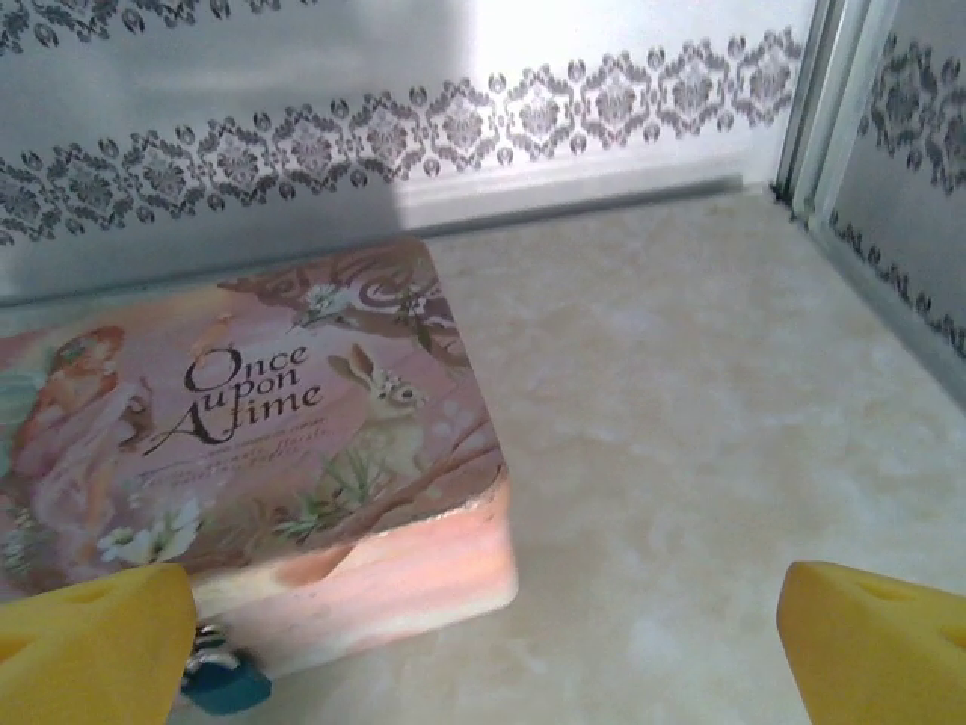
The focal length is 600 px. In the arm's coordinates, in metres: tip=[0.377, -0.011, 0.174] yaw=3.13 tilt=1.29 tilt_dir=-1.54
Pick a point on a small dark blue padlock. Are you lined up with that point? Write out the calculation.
Small dark blue padlock: pixel (222, 680)
Where the gripper would land if it went straight down: below the picture
Error right in the picture ~ -0.113 m
Error up in the picture ~ 0.037 m
Picture right, in the arm's axes = (cos(yaw), sin(yaw)) = (cos(3.13), sin(3.13)) = (-1.000, 0.012)
Picture up, in the arm's axes = (-sin(yaw), cos(yaw)) = (-0.012, -1.000)
Move = error right * picture right + error up * picture up = -0.113 * (-1.000, 0.012) + 0.037 * (-0.012, -1.000) = (0.113, -0.038) m
Target = tip + move = (0.377, -0.011) + (0.113, -0.038) = (0.490, -0.049) m
Length of the move = sqrt(0.113**2 + (-0.038)**2) = 0.119 m
Lined up (within 0.02 m)? 0.119 >= 0.02, so no
